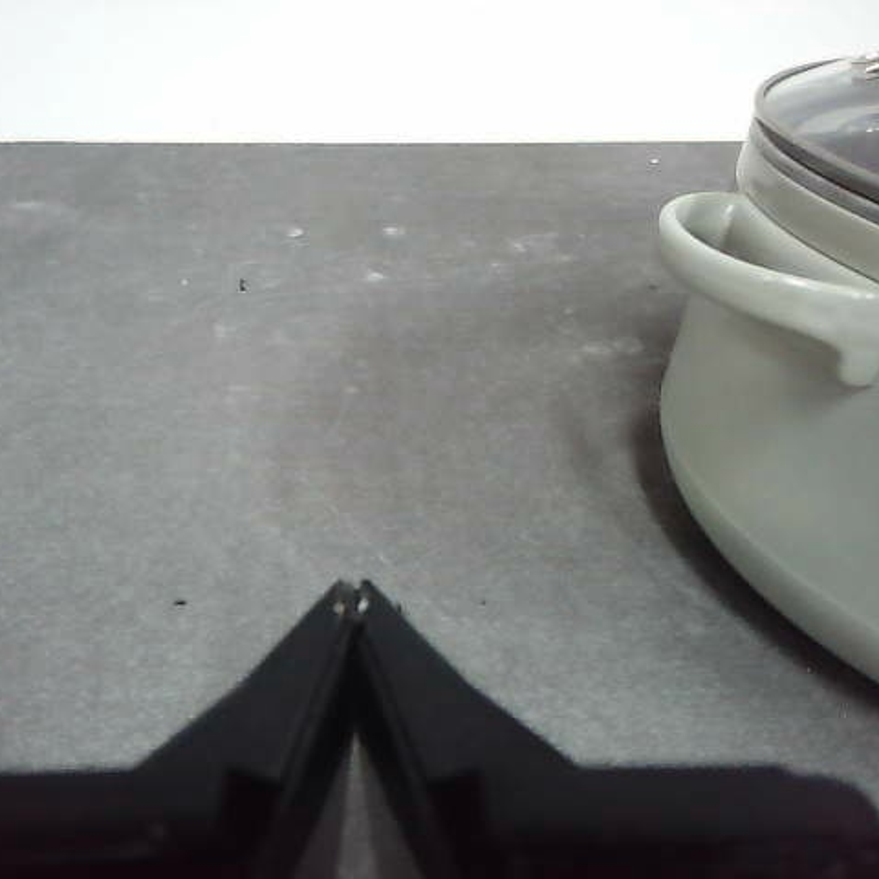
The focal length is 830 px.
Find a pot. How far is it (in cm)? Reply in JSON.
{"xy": [792, 394], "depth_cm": 22.5}
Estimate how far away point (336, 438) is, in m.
0.354
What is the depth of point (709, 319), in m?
0.262
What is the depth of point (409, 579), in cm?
28.5
